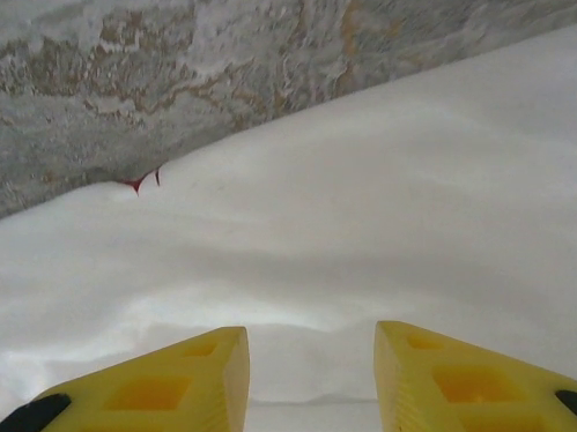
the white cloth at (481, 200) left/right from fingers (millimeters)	right by 56
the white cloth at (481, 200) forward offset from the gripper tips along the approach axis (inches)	2.3
